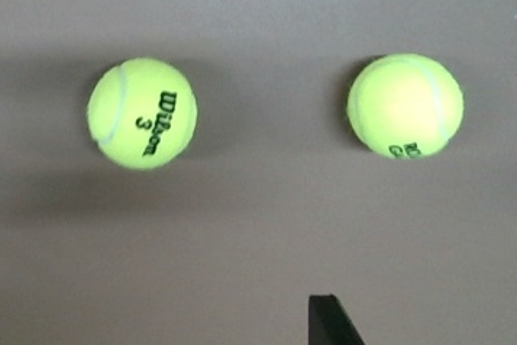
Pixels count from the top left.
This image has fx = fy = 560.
Left or right: where is the tennis ball at <141, 105> relative to the jaws? Tell me briefly.
Answer:
Left, as far as I can tell.
How far in front of the tool tip does the tennis ball at <141, 105> sit along the gripper's axis, ignoring sideways offset? Tell me briefly.
Answer:
Roughly 6.9 inches ahead of the tips.
